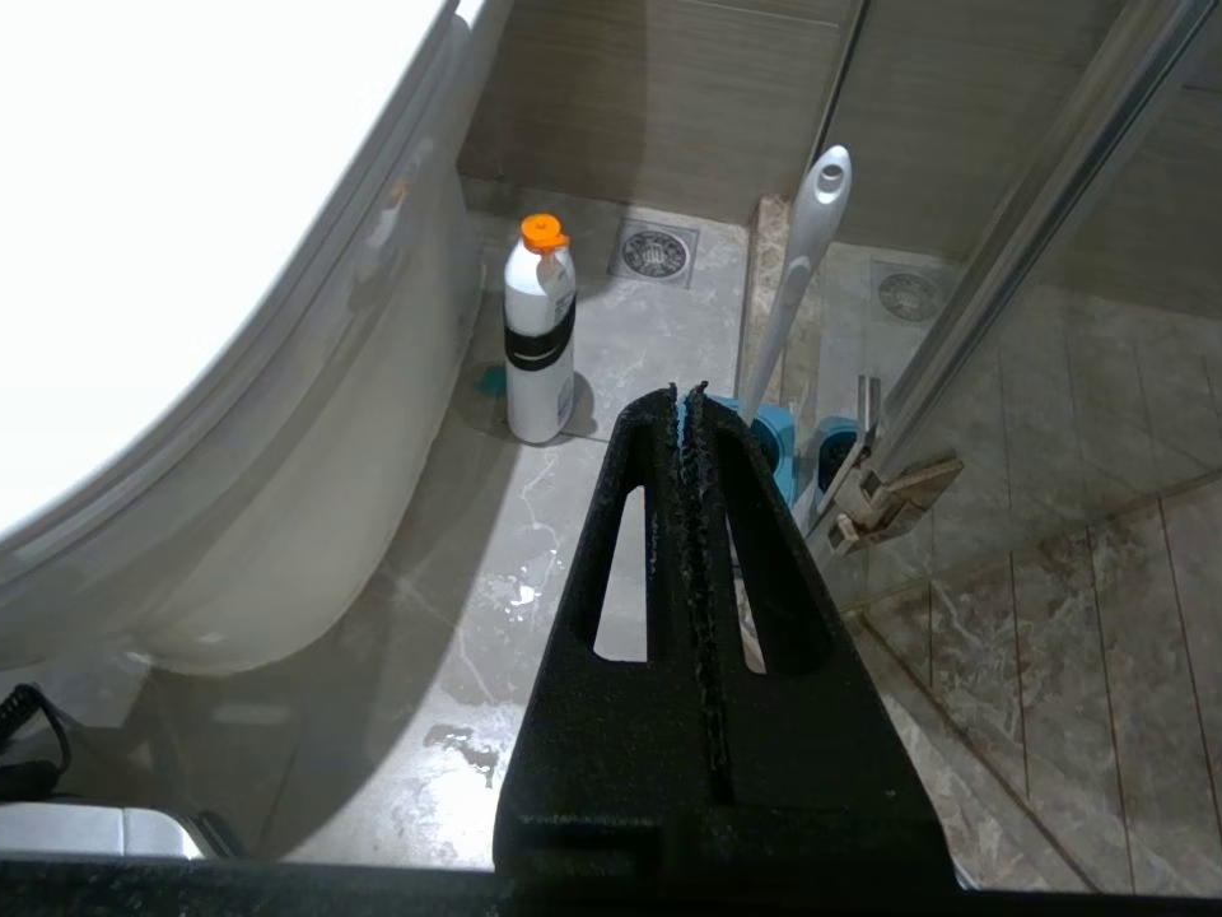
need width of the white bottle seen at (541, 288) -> 5.4 cm
